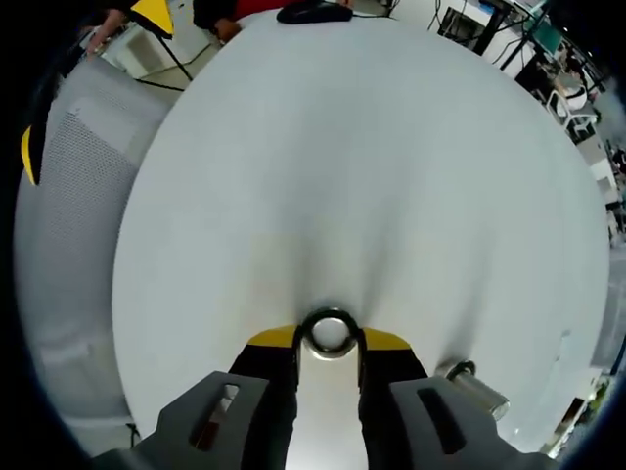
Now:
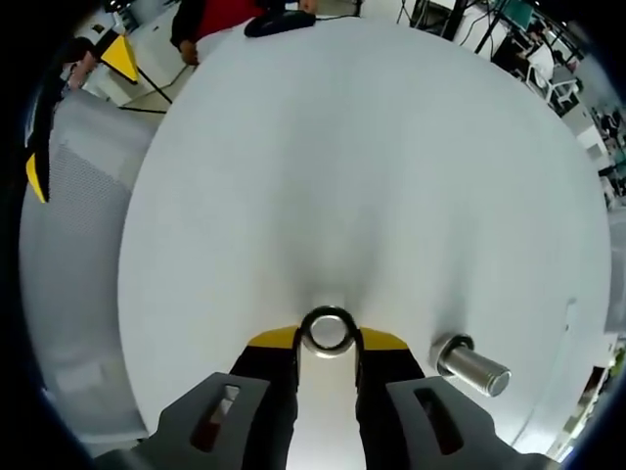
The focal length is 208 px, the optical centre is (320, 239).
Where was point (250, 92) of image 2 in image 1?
[278, 80]
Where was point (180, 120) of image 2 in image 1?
[197, 100]
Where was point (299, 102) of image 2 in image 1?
[332, 98]
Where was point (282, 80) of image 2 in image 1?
[314, 72]
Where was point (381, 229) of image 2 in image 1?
[407, 249]
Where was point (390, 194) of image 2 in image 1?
[419, 213]
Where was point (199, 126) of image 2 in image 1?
[217, 109]
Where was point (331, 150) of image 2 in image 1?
[363, 156]
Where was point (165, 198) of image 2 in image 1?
[173, 184]
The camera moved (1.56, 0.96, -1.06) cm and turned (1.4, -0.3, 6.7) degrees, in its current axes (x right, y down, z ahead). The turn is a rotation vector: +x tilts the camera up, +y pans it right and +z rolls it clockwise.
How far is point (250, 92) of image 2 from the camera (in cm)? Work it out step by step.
In image 1: (278, 80)
Lens distortion: too large to triangulate
Depth ≈ 16.2 cm
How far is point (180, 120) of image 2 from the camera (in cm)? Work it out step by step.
In image 1: (197, 100)
Lens distortion: too large to triangulate
Depth ≈ 16.2 cm
